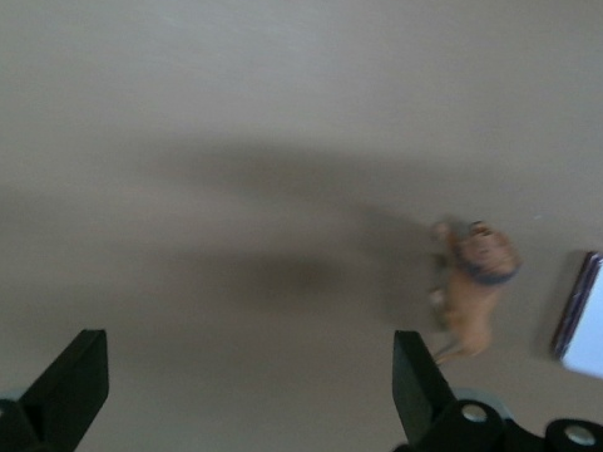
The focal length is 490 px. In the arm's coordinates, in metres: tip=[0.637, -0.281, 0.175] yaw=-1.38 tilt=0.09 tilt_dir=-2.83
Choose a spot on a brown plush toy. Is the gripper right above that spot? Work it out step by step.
Brown plush toy: pixel (483, 259)
Where the gripper would land: (265, 199)
Offset right in the image: about 0.139 m
Offset up in the image: about -0.030 m
Image right, in the arm's axes = (cos(yaw), sin(yaw)) = (cos(-1.38), sin(-1.38)) = (0.190, -0.982)
Image up, in the arm's axes = (-sin(yaw), cos(yaw)) = (0.982, 0.190)
Move = offset right * image right + offset up * image up = 0.139 * (0.190, -0.982) + (-0.030) * (0.982, 0.190) = (-0.003, -0.142) m
New position = tip + move = (0.637, -0.281) + (-0.003, -0.142) = (0.634, -0.423) m
Length of the move = sqrt((-0.003)^2 + (-0.142)^2) = 0.142 m
Lined up (within 0.02 m)? 0.142 >= 0.02, so no
